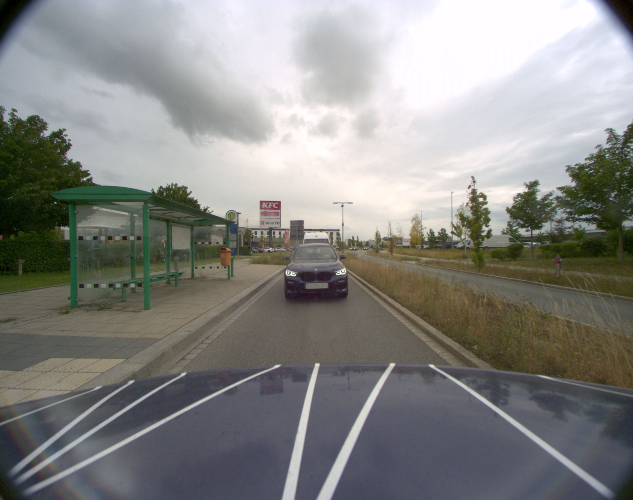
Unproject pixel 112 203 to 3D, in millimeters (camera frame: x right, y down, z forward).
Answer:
(-4077, -980, 4419)

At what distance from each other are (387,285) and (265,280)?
5.22m

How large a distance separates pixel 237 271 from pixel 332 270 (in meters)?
8.29

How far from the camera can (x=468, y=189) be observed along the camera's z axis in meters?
14.6

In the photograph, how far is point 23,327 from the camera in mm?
3951

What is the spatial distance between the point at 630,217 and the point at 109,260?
29.5 metres

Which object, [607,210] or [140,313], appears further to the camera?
[607,210]

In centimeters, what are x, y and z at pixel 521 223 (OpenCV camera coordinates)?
(1726, -247, 1882)

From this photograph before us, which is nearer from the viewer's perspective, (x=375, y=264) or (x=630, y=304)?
(x=630, y=304)

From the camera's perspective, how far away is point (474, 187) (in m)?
14.3

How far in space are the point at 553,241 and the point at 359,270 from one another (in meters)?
25.3

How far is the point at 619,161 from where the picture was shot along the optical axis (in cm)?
1253

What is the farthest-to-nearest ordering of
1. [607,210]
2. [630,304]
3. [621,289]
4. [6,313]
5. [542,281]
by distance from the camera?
1. [607,210]
2. [542,281]
3. [621,289]
4. [630,304]
5. [6,313]

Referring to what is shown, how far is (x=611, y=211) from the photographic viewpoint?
12.9 metres

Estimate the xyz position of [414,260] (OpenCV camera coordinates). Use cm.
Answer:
(1062, 91, 2443)

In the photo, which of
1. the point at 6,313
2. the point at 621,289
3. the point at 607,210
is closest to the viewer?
the point at 6,313

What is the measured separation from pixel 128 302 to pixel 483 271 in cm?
1620

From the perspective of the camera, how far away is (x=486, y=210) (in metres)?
14.0

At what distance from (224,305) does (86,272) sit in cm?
1032

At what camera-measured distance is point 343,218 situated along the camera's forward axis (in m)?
28.2

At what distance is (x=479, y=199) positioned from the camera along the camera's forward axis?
1433 centimetres

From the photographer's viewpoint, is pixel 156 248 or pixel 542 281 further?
pixel 156 248

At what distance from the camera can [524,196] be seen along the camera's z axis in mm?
17991
